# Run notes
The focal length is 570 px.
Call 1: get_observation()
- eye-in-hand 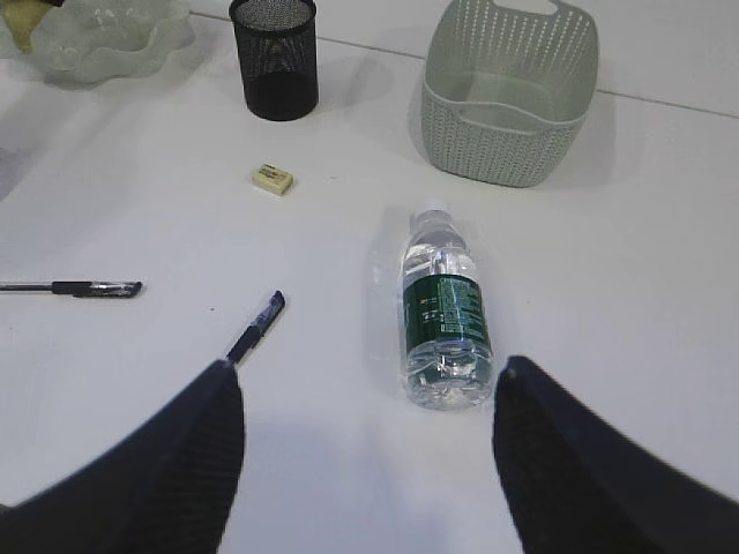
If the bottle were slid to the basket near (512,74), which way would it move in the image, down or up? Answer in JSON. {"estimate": "up"}
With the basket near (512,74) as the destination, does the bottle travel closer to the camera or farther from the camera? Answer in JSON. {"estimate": "farther"}
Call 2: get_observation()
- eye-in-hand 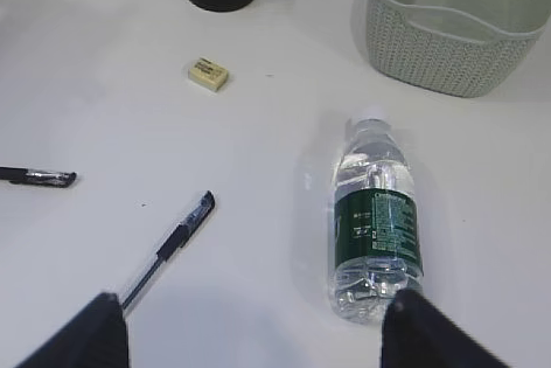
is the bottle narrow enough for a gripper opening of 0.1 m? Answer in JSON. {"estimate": true}
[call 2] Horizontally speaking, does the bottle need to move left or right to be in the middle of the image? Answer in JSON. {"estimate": "left"}
